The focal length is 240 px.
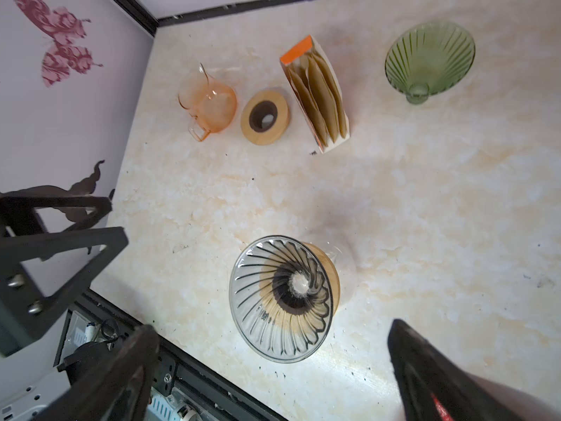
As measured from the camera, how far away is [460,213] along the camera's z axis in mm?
334

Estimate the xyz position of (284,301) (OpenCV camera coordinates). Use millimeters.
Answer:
(4, 101, 287)

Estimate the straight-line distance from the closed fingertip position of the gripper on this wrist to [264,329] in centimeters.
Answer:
17.8

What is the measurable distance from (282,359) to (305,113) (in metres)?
0.298

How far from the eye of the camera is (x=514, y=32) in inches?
13.01

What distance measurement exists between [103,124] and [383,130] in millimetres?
710

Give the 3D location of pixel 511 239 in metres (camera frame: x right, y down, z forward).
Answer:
(0.291, 0.033, 0.312)

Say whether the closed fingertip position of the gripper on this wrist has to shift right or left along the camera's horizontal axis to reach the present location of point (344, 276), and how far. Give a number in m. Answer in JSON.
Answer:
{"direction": "right", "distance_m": 0.105}

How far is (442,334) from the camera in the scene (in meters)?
0.329

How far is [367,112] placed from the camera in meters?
0.394

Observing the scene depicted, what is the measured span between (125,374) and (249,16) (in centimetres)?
63.7

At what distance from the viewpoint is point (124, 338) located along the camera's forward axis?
1.756 ft

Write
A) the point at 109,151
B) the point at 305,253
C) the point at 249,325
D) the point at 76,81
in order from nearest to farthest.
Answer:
the point at 305,253, the point at 249,325, the point at 76,81, the point at 109,151

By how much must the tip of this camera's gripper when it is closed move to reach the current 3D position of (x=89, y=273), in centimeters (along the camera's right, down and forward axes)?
(-13.7, -0.3, 7.5)

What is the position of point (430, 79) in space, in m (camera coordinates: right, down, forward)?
(0.207, -0.170, 0.327)

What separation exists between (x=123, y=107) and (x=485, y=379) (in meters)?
0.927

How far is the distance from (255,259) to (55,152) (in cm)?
62.5

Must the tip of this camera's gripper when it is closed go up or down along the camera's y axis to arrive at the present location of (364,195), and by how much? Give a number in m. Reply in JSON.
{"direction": "up", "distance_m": 0.069}

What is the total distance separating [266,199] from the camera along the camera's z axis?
1.470 ft

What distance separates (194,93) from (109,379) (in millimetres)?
468

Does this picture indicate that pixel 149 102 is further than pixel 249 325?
Yes

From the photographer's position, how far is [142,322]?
0.535 metres

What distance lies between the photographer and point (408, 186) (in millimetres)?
361

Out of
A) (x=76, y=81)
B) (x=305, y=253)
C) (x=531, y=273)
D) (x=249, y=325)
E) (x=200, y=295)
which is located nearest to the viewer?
(x=305, y=253)

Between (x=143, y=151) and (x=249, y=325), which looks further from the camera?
(x=143, y=151)

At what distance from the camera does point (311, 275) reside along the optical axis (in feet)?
0.856

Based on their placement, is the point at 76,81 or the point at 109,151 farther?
the point at 109,151
